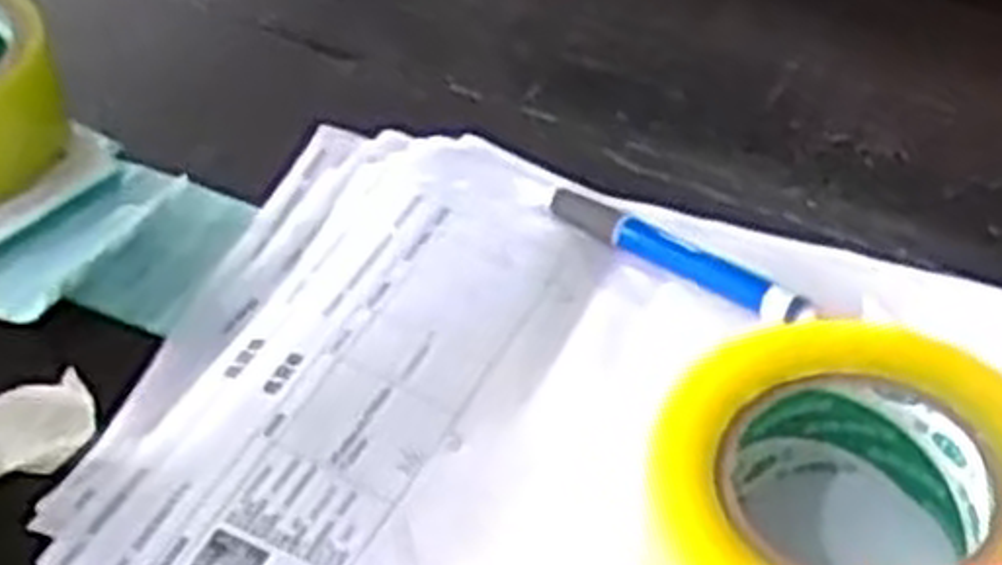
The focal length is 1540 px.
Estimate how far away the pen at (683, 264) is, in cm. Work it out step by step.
Edge pixels: (552, 194), (808, 317)
Actual span across the view ≈ 10.3 cm
Span in the image = √((808 − 552)² + (317 − 194)²) = 284 px
Depth = focal length × actual span ÷ span in the image = 1540 × 10.3 ÷ 284 = 55.9 cm
